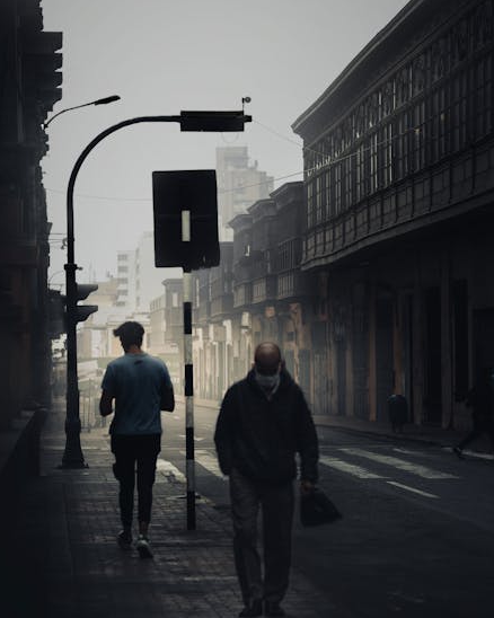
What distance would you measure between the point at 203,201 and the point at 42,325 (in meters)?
37.7

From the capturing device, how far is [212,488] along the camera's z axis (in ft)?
58.7

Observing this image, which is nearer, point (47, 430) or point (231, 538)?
point (231, 538)

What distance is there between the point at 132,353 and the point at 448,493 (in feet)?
23.9

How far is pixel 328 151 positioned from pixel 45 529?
34.8 meters

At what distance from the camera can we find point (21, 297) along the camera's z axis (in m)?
30.4

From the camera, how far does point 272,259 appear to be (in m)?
63.2

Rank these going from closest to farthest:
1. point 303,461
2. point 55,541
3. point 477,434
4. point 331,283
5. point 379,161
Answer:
point 303,461
point 55,541
point 477,434
point 379,161
point 331,283

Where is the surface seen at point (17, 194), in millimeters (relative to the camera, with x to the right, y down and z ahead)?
(-3222, -1607, 18887)

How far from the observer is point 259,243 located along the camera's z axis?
225 feet

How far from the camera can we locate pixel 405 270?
39.0m

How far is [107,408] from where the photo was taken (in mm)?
10664

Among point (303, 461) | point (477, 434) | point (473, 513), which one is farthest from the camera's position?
point (477, 434)

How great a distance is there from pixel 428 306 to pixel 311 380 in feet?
59.3

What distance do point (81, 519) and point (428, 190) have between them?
20.9 meters

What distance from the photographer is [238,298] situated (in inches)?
2881

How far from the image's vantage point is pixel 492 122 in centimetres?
2877

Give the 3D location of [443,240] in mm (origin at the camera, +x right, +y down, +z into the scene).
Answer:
(5151, -1786, 35157)

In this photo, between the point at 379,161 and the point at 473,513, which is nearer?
the point at 473,513

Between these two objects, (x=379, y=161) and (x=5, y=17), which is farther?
(x=379, y=161)

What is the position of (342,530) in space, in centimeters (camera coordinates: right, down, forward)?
(91, 212, 1285)

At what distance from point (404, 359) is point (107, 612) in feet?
103

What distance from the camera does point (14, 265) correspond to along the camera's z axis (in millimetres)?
25958
